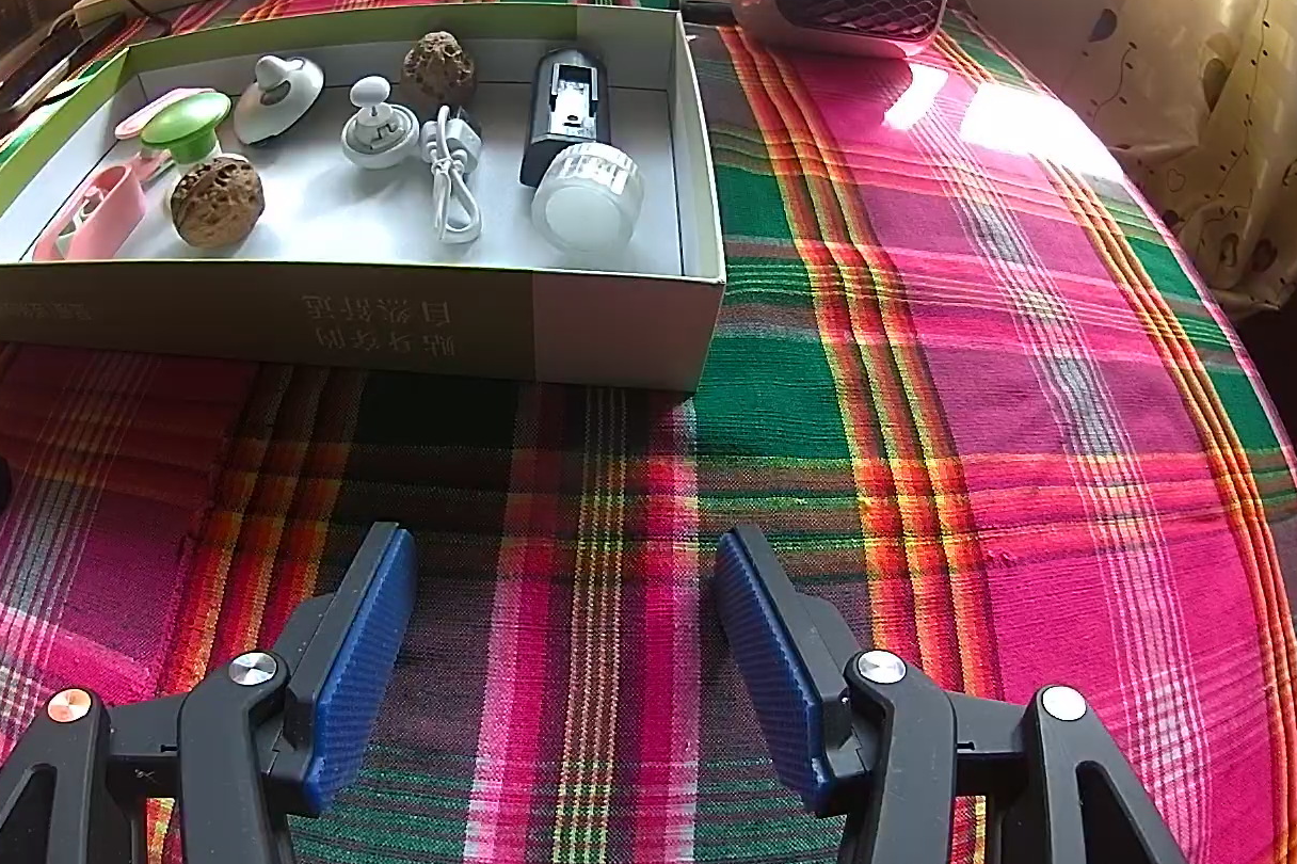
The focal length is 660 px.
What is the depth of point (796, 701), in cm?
7.2
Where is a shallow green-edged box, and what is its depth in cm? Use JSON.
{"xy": [471, 312], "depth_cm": 13.2}
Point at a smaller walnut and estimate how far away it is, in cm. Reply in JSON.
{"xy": [218, 201], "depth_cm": 16.7}
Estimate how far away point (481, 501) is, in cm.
13.3
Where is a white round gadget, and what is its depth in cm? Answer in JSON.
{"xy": [591, 191], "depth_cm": 15.9}
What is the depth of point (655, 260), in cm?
17.5
